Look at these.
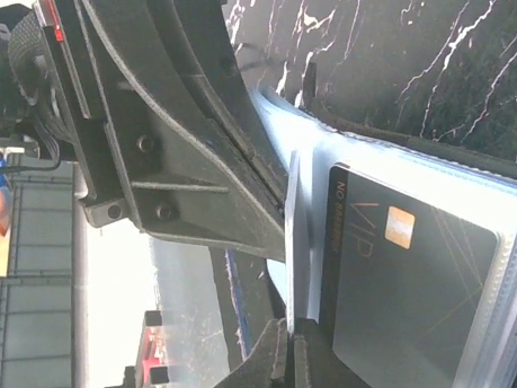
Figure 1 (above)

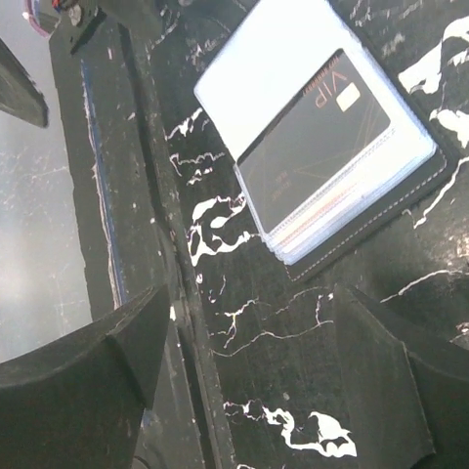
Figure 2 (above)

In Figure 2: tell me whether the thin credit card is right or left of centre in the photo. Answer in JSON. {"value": "right"}
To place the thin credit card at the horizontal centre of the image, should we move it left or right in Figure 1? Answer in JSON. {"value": "left"}
